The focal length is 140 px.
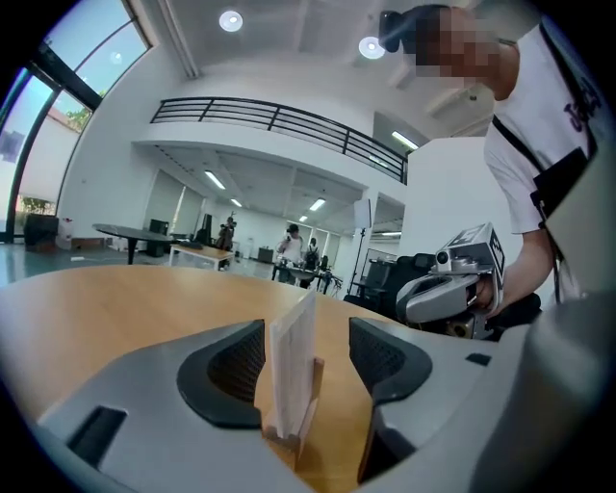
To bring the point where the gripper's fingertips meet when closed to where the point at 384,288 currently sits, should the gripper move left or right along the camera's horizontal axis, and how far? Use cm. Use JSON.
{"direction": "right", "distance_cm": 98.5}

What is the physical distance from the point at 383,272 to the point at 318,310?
1694mm

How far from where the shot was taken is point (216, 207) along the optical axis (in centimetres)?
523.5

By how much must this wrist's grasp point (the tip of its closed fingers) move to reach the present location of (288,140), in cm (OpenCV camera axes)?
(-30.0, -193.4, 196.0)

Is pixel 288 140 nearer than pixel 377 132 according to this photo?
Yes

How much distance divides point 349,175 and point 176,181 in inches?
204.42

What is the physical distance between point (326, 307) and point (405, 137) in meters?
6.035

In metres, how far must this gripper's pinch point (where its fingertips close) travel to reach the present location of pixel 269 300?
0.336

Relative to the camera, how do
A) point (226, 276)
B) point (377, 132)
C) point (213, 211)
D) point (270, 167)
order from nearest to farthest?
point (226, 276), point (270, 167), point (377, 132), point (213, 211)

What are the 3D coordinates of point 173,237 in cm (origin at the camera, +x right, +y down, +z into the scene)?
(-472.0, -54.5, 414.7)

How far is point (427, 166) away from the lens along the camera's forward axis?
2.028 metres

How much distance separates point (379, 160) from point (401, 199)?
976 mm

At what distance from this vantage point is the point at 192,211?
16.080 ft

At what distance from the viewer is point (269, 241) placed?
561.3 centimetres

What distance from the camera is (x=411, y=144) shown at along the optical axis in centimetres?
372.5

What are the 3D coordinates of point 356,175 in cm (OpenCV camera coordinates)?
(90.0, -136.3, 232.8)

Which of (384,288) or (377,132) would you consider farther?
(377,132)

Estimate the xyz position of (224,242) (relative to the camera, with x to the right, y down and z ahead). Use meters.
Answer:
(-1.928, -0.247, 3.204)

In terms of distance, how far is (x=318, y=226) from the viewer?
558.6cm

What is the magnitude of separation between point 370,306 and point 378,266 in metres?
0.658

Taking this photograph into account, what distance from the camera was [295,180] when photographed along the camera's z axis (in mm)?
3267

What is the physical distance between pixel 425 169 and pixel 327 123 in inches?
83.06

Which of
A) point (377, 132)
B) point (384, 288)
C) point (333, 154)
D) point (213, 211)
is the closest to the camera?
point (384, 288)

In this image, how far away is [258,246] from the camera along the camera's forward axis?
5.557 metres

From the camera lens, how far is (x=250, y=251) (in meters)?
5.511

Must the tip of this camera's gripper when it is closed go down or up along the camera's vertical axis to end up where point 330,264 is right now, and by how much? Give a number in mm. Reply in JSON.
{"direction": "down", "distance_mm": 434}
